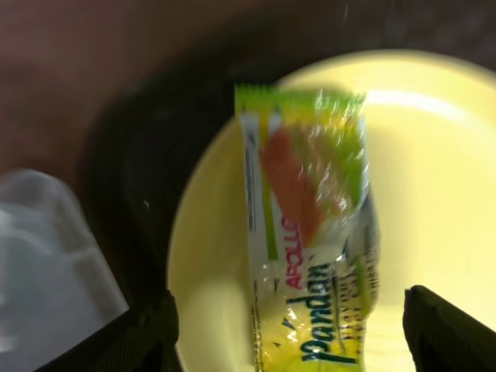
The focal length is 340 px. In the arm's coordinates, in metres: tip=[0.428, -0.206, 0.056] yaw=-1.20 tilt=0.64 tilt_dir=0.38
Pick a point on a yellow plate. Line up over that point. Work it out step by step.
Yellow plate: at (489, 181)
Spot straight below the gripper: (285, 288)
Error right in the picture ≈ 0.094 m
Error up in the picture ≈ 0.047 m
Picture right, in the arm's axes = (cos(yaw), sin(yaw)) = (cos(-1.20), sin(-1.20)) = (0.362, -0.932)
Picture up, in the arm's axes = (-sin(yaw), cos(yaw)) = (0.932, 0.362)
Move = error right × picture right + error up × picture up = 0.094 × (0.362, -0.932) + 0.047 × (0.932, 0.362) = (0.078, -0.071) m
New position = tip + move = (0.428, -0.206) + (0.078, -0.071) = (0.506, -0.277) m
Distance to move = √(0.078² + (-0.071)²) = 0.105 m
Lined up already (within 0.02 m)? 0.105 ≥ 0.02, so no
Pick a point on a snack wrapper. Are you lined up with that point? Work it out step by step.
Snack wrapper: at (312, 230)
Spot straight below the gripper: (285, 288)
Error right in the picture ≈ 0.011 m
Error up in the picture ≈ 0.024 m
Picture right, in the arm's axes = (cos(yaw), sin(yaw)) = (cos(-1.20), sin(-1.20)) = (0.362, -0.932)
Picture up, in the arm's axes = (-sin(yaw), cos(yaw)) = (0.932, 0.362)
Move = error right × picture right + error up × picture up = 0.011 × (0.362, -0.932) + 0.024 × (0.932, 0.362) = (0.026, -0.002) m
New position = tip + move = (0.428, -0.206) + (0.026, -0.002) = (0.454, -0.208) m
Distance to move = √(0.026² + (-0.002)²) = 0.026 m
Lined up (within 0.02 m)? 0.026 ≥ 0.02, so no
